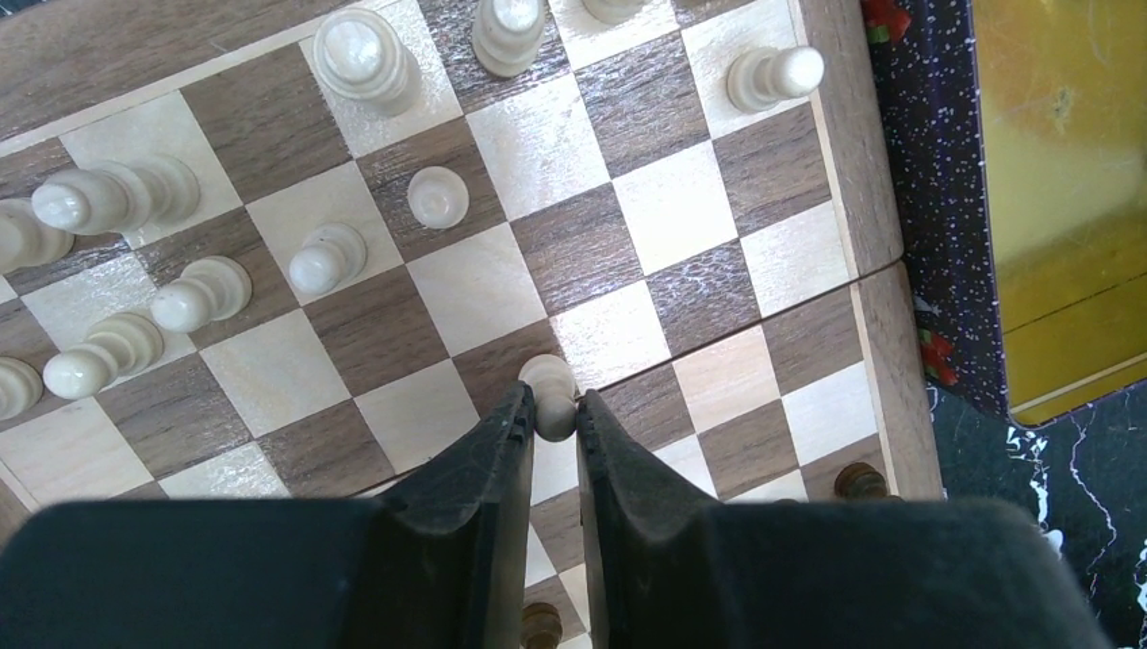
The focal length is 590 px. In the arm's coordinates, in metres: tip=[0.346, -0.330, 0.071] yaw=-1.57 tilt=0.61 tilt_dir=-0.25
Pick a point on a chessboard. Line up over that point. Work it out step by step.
Chessboard: pixel (671, 250)
Going straight down, the gripper lands at: (548, 387)
Error right in the picture ≈ 0.039 m
Error up in the picture ≈ 0.033 m
Picture right, in the arm's axes = (cos(yaw), sin(yaw)) = (cos(-1.57), sin(-1.57)) = (0.001, -1.000)
Picture up, in the arm's axes = (-sin(yaw), cos(yaw)) = (1.000, 0.001)
Move = error right * picture right + error up * picture up = 0.039 * (0.001, -1.000) + 0.033 * (1.000, 0.001) = (0.033, -0.039) m
New position = tip + move = (0.346, -0.330) + (0.033, -0.039) = (0.379, -0.369) m
Distance to move = sqrt(0.033^2 + (-0.039)^2) = 0.051 m
Lined up before moving (within 0.02 m)? 0.051 >= 0.02, so no
